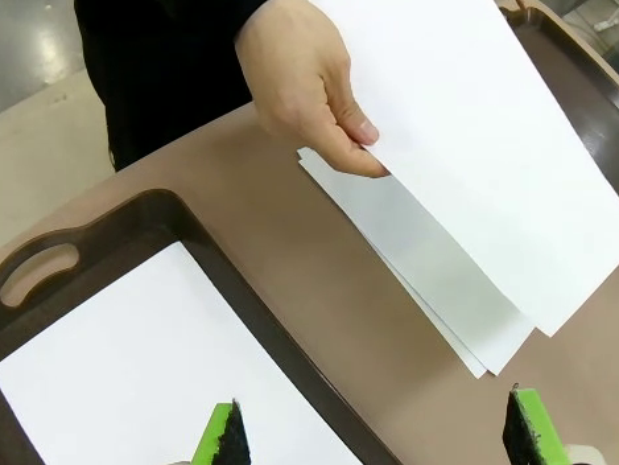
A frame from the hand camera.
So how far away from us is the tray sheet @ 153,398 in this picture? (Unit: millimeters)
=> 356 mm
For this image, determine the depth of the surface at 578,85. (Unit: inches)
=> 26.7 in
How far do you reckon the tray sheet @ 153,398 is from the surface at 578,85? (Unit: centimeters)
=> 75.9 cm
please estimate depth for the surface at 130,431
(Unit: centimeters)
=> 33.9 cm
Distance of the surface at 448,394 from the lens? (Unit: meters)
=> 0.412 m
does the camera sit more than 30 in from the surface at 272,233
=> no
